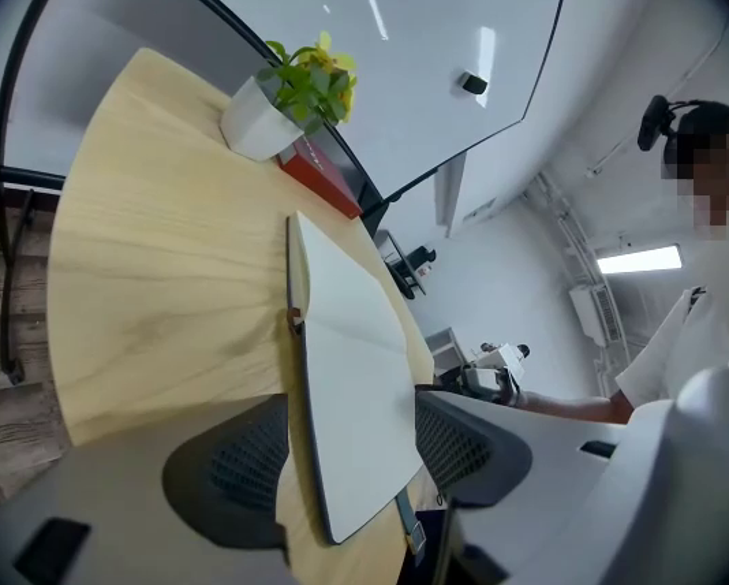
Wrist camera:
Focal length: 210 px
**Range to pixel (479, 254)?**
~129.8 inches

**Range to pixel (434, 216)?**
~93.4 inches

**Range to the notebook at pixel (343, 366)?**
~6.8 inches

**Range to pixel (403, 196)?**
~64.0 inches

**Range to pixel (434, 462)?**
~2.9 inches

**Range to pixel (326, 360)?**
~6.2 inches

